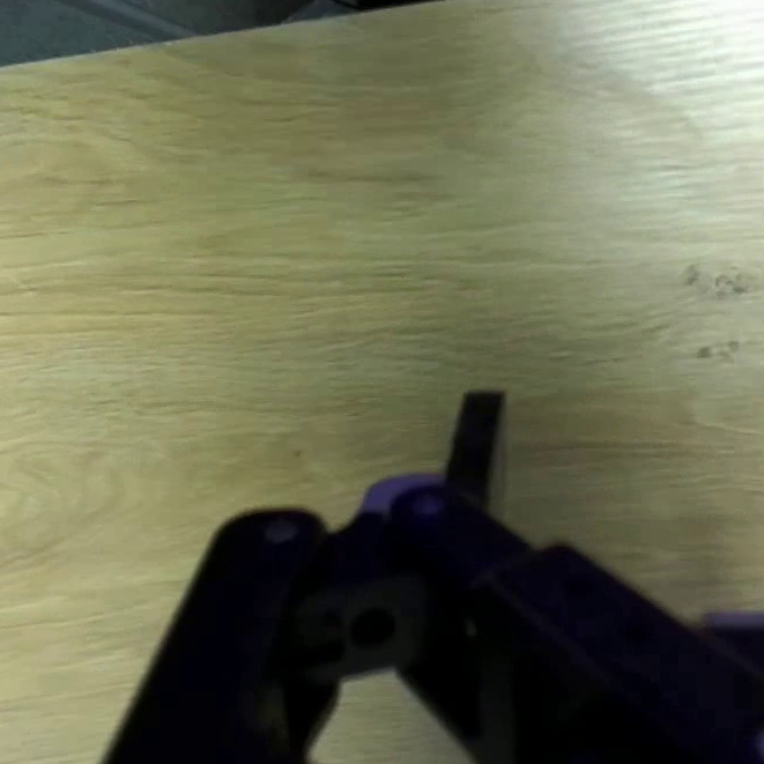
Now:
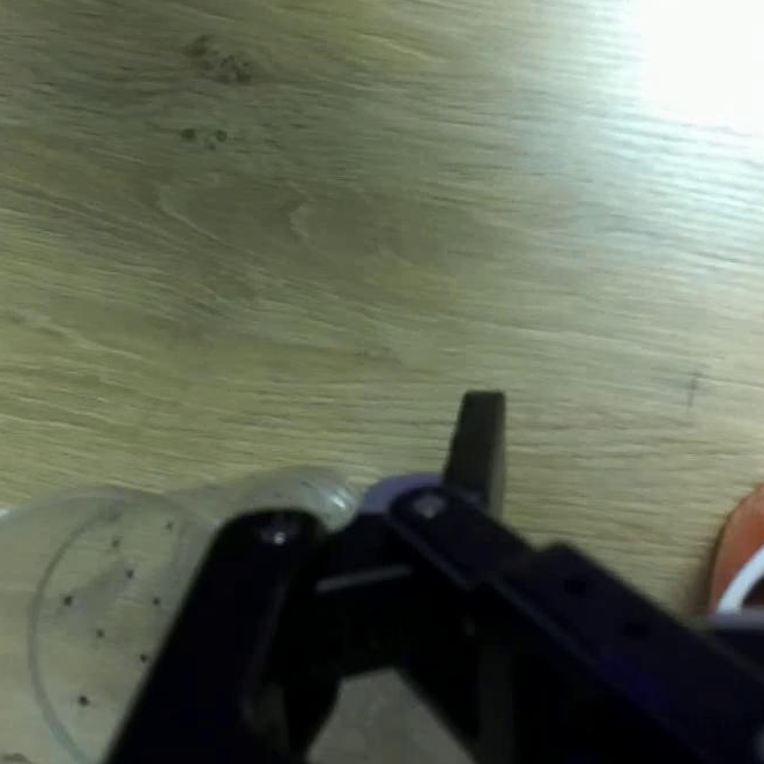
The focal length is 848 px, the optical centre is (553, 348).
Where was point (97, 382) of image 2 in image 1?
[685, 581]
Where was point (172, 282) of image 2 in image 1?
[727, 481]
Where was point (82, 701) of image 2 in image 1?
out of view
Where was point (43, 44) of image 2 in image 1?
[545, 316]
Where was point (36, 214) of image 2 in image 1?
[587, 461]
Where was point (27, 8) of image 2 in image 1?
[520, 290]
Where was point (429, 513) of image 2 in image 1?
on the gripper
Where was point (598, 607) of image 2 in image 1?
on the gripper
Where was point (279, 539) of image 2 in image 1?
on the gripper
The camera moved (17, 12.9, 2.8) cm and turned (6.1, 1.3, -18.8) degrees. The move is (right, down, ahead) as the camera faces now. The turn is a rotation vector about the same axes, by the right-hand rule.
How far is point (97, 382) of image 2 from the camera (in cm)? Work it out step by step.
In image 1: (685, 581)
Lens distortion: small
Corrected for the turn = (685, 581) rotated by (-6.1, -1.3, 18.8) degrees = (570, 708)
Parallax in x = 570 - 97 = 473 px
Pixels from centre = 570 - 553 = 17 px
Depth = (focal length · move right - pixels from centre · move ahead) / parallax = (848 · 17 - 17 · 2.8) / 473 = (14416 - 47.6) / 473 = 14368.4 / 473 = 30.4 cm
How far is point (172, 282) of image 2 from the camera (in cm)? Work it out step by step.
In image 1: (727, 481)
Lens distortion: small
Corrected for the turn = (727, 481) rotated by (-6.1, -1.3, 18.8) degrees = (644, 621)
Parallax in x = 644 - 172 = 472 px
Pixels from centre = 644 - 553 = 91 px
Depth = (focal length · move right - pixels from centre · move ahead) / parallax = (848 · 17 - 91 · 2.8) / 472 = (14416 - 254.8) / 472 = 14161.2 / 472 = 30.0 cm
